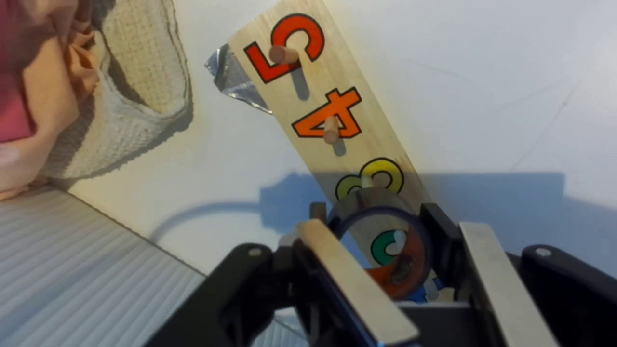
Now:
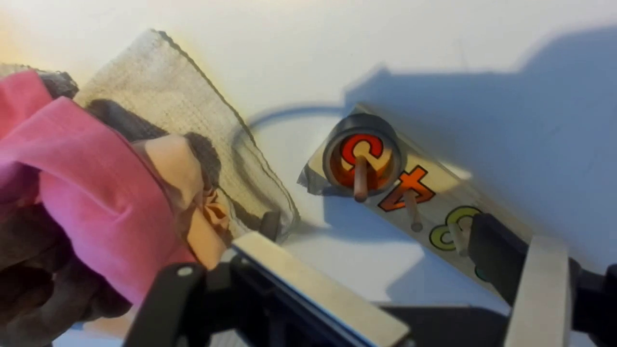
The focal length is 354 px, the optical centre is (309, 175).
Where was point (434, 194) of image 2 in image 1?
[359, 132]
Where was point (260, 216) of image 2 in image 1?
[143, 94]
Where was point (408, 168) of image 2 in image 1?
[341, 88]
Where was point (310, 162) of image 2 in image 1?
[233, 39]
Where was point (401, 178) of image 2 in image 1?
[330, 97]
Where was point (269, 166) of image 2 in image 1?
[177, 32]
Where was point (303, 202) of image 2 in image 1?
[204, 97]
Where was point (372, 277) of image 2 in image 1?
[253, 226]
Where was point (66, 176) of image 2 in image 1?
out of view
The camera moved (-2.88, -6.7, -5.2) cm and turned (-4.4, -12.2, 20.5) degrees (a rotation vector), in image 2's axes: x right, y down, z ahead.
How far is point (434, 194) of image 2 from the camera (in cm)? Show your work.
In image 1: (359, 132)
Lens distortion: small
Corrected for the turn = (359, 132) rotated by (4.4, 12.2, -20.5) degrees = (414, 72)
Parallax in y = 72 - 194 = -122 px
Pixels from centre = 72 - 175 = -103 px
Depth = (focal length · move down - pixels from centre · move ahead) / parallax = (354 · (-6.7) - (-103) · (-5.2)) / (-122) = (-2371.8 - 535.6) / (-122) = -2907.4 / (-122) = 23.8 cm
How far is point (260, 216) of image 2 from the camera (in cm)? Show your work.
In image 1: (143, 94)
Lens distortion: small
Corrected for the turn = (143, 94) rotated by (4.4, 12.2, -20.5) degrees = (204, 120)
Parallax in y = 120 - 216 = -96 px
Pixels from centre = 120 - 175 = -55 px
Depth = (focal length · move down - pixels from centre · move ahead) / parallax = (354 · (-6.7) - (-55) · (-5.2)) / (-96) = (-2371.8 - 286) / (-96) = -2657.8 / (-96) = 27.7 cm
